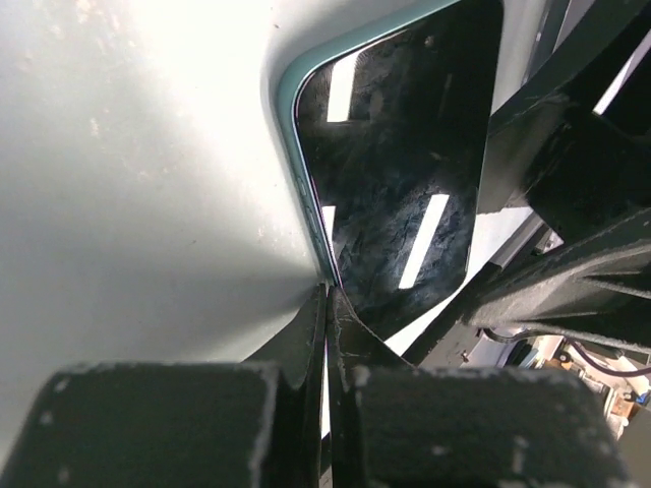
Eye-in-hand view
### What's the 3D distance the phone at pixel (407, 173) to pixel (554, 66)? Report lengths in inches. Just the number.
3.2

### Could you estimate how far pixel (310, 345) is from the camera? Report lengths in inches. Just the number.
3.5

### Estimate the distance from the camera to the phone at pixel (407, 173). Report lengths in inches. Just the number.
5.3

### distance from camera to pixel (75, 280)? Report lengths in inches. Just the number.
3.1

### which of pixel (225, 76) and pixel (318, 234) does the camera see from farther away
pixel (318, 234)

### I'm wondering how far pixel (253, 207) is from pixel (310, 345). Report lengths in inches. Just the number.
1.6

